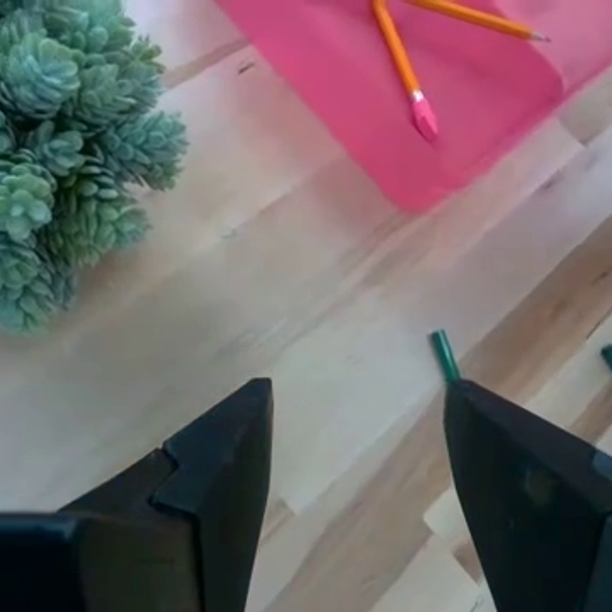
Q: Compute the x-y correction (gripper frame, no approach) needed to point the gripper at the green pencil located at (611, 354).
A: right: 16.5 centimetres, then down: 8.2 centimetres
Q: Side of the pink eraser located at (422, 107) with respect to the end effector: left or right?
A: right
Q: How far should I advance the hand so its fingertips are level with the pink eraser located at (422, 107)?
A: about 26.3 centimetres
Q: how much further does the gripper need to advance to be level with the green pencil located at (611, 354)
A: about 20.5 centimetres
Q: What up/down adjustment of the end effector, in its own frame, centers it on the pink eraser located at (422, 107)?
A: up: 5.7 centimetres
